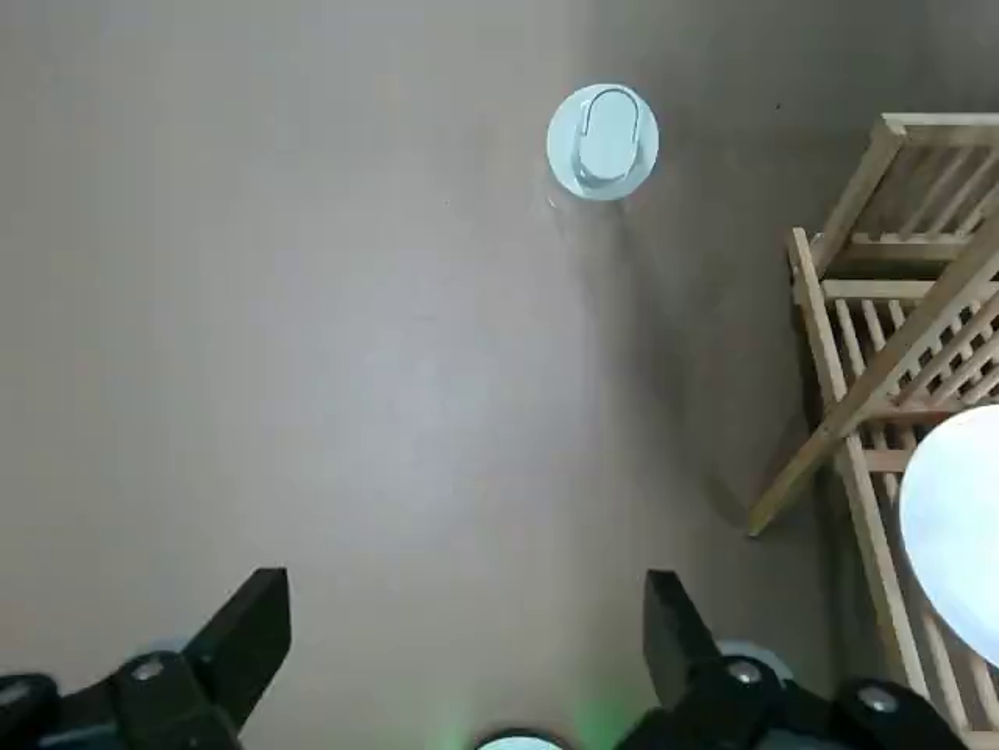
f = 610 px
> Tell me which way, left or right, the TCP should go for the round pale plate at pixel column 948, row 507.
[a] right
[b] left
[a] right
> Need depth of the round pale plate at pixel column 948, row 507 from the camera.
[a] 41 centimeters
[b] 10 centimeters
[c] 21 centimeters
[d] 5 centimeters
[a] 41 centimeters
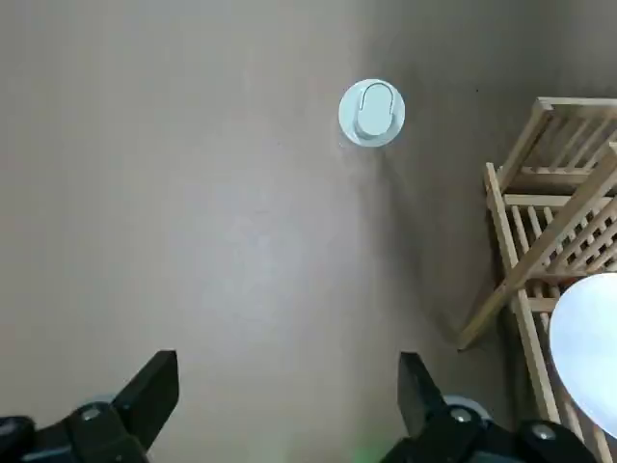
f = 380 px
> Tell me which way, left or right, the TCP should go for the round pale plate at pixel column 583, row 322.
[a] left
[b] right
[b] right
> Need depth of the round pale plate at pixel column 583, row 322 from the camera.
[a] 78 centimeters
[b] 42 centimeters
[b] 42 centimeters
